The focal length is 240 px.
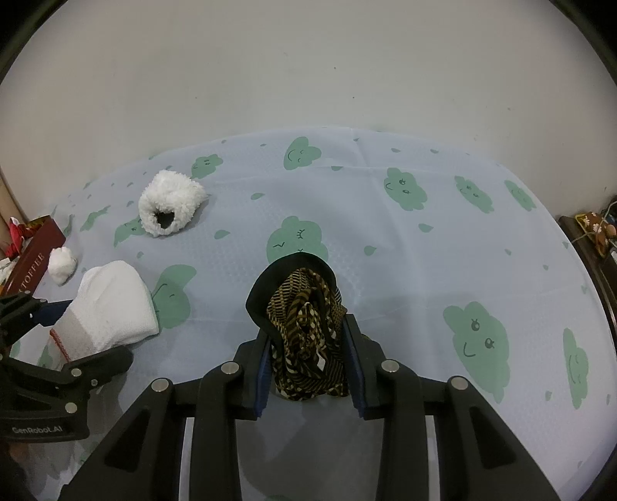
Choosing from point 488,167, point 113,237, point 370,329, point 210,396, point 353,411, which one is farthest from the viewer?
point 488,167

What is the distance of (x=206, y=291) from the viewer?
146mm

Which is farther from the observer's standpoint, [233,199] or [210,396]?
[233,199]

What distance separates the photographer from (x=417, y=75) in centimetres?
23.7

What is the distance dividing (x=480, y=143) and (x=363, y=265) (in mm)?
347

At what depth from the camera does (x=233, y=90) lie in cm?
26.5

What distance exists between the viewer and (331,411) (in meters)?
0.09

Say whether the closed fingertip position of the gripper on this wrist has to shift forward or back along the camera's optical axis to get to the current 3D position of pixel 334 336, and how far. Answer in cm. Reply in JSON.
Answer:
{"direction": "back", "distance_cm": 3.1}

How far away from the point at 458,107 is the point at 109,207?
1.733 ft

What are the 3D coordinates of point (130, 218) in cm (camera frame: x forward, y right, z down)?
(21.1, -19.9, -4.1)

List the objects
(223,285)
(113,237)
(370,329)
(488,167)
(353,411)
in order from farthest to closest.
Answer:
(488,167)
(113,237)
(223,285)
(370,329)
(353,411)

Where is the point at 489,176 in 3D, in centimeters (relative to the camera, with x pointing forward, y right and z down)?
(23.4, 24.2, -10.4)

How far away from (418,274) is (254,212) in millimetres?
140

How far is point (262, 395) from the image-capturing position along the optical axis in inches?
2.83

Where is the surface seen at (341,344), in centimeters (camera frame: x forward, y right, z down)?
(9.7, 1.5, 3.9)

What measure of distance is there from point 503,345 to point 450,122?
0.33 metres

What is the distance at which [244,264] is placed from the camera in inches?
6.32

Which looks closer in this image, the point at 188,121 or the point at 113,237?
the point at 113,237

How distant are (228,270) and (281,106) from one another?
25.5 centimetres

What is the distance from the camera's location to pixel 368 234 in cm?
17.2

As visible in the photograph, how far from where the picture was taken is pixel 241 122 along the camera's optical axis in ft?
0.99

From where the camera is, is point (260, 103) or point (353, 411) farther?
point (260, 103)

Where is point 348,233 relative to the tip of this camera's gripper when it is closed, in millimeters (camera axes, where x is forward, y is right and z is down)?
(45, 30, -52)

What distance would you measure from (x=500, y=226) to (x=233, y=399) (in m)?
0.25

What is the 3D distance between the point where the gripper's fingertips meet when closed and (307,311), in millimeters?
37

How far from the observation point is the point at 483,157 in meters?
0.28

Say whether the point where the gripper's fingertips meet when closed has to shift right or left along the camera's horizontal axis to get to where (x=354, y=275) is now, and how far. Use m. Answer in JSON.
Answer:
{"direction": "right", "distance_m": 0.029}
